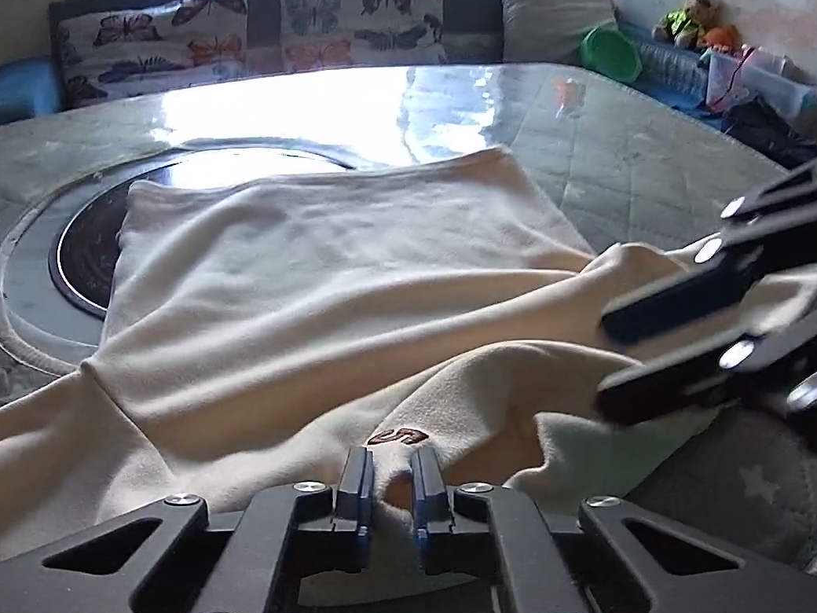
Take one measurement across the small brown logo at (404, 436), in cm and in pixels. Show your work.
Actual span ≈ 1.8 cm
Edge pixels: (371, 436), (428, 436)
Span in the image = 428 - 371 = 57 px
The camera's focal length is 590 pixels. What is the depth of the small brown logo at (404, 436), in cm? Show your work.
Distance = focal length × actual span / span in the image = 590 × 1.8 / 57 = 18.6 cm
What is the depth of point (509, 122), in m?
0.556
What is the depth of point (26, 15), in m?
1.452
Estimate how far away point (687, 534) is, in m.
0.080
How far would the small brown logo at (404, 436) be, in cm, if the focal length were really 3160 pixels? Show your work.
Distance = focal length × actual span / span in the image = 3160 × 1.8 / 57 = 99.8 cm
